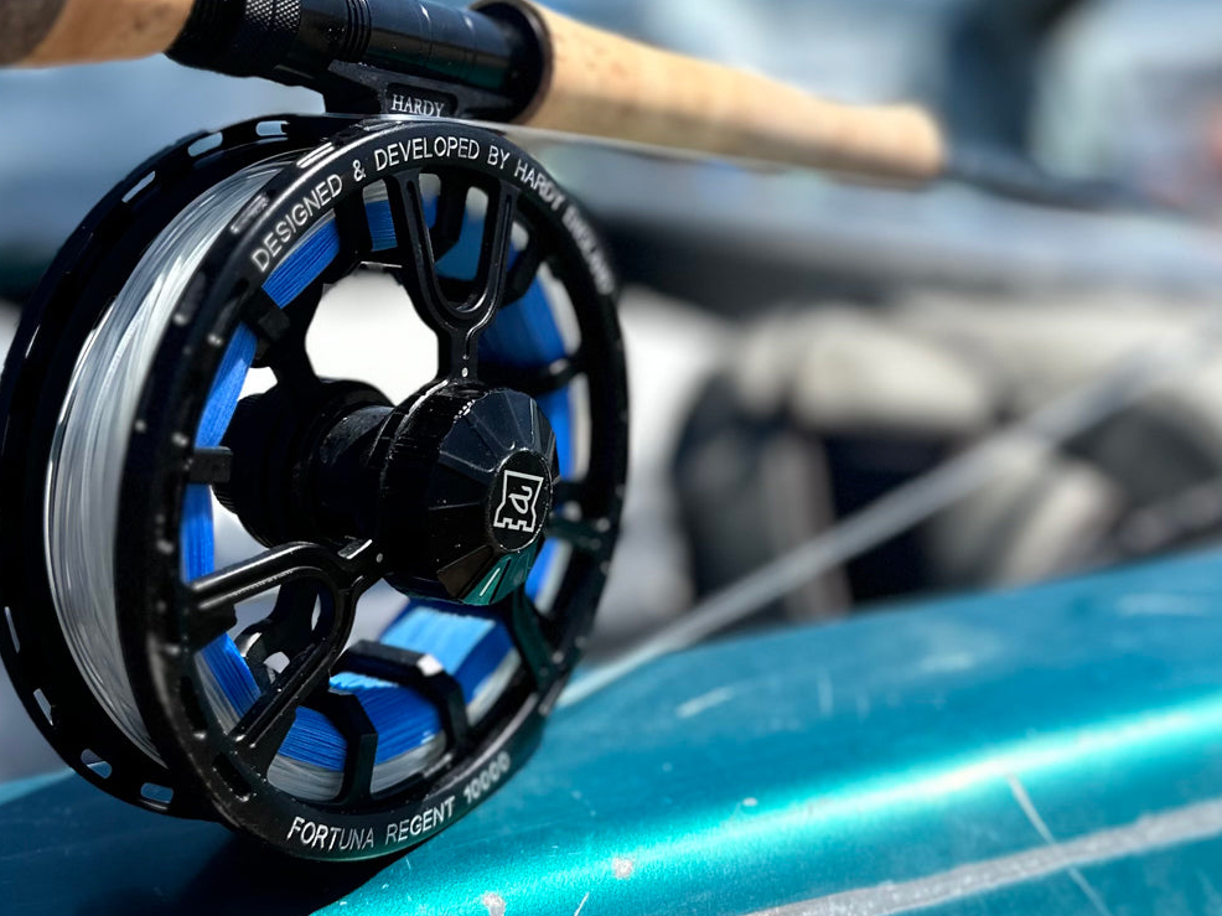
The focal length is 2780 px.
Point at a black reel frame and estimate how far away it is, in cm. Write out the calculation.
Location: (290, 567)
Endpoints: (206, 814), (386, 117)
Size in pixels = √((386 − 206)² + (814 − 117)²) = 720 px
Real size ≈ 11.3 cm
Distance = focal length × real size ÷ size in pixels = 2780 × 11.3 ÷ 720 = 43.6 cm
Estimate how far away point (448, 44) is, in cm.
46.7
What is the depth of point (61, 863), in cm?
46.1
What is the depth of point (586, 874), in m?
0.462
